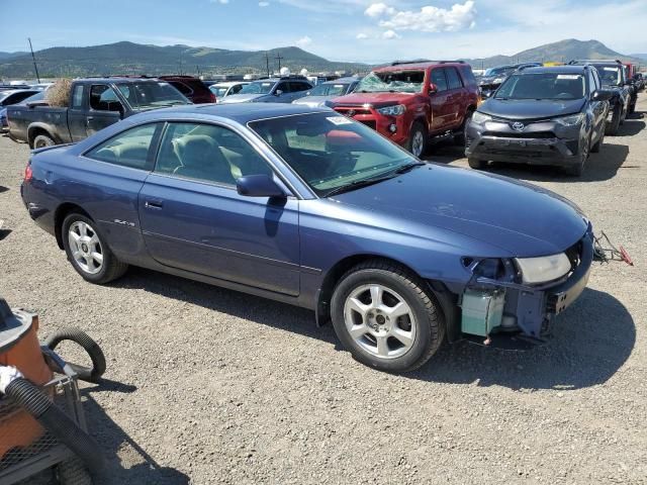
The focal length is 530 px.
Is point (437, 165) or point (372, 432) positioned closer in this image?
point (372, 432)

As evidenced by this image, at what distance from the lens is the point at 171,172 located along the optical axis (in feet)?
13.3

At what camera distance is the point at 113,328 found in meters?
4.06

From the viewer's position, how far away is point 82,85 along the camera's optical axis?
34.0 feet

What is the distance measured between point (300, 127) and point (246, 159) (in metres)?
0.57

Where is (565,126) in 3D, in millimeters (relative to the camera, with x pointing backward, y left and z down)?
(-8086, -3664, -1752)

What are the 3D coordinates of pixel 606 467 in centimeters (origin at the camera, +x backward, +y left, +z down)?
(-251, -133, 106)

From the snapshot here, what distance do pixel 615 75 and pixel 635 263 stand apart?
12477 millimetres

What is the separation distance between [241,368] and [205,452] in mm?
784

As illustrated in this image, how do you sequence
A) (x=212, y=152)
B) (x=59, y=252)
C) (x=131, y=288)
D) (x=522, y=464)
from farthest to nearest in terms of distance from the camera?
(x=59, y=252), (x=131, y=288), (x=212, y=152), (x=522, y=464)

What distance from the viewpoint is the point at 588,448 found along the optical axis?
2.64 metres

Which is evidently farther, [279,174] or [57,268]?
[57,268]

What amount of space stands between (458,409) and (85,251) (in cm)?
349

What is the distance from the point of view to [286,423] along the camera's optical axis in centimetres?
292

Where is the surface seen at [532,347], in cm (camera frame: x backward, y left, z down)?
(-295, -115, 58)

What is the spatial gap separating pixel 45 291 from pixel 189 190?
1.94 m

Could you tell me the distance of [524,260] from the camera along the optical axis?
2.93m

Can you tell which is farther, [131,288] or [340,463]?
[131,288]

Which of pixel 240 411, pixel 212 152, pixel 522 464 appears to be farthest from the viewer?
pixel 212 152

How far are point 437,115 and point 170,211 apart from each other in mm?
7859

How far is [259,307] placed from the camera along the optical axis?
4.29 metres

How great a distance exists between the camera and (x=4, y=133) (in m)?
18.4

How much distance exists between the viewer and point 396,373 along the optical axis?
10.8 feet
